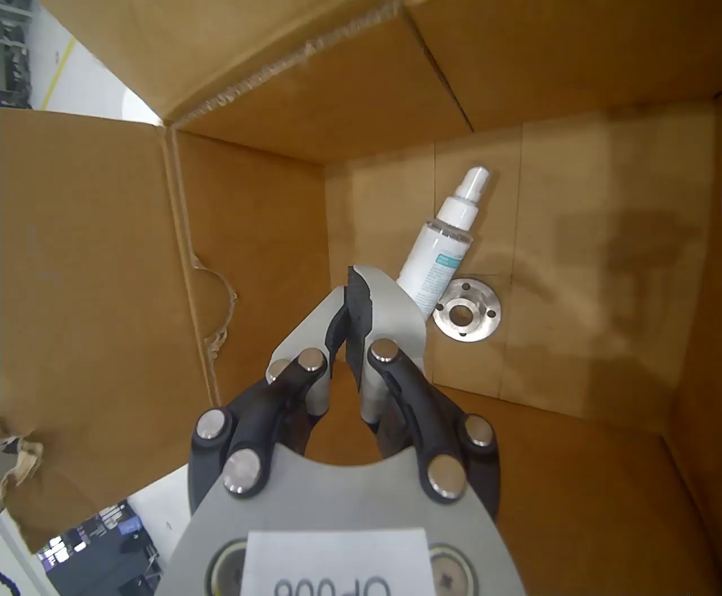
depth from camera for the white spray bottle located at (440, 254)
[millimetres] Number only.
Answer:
196
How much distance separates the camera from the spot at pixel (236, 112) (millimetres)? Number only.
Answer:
148
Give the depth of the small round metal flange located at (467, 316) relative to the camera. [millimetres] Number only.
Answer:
223
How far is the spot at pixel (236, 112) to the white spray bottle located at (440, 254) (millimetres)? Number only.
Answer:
157
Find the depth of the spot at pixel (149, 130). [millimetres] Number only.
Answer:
146
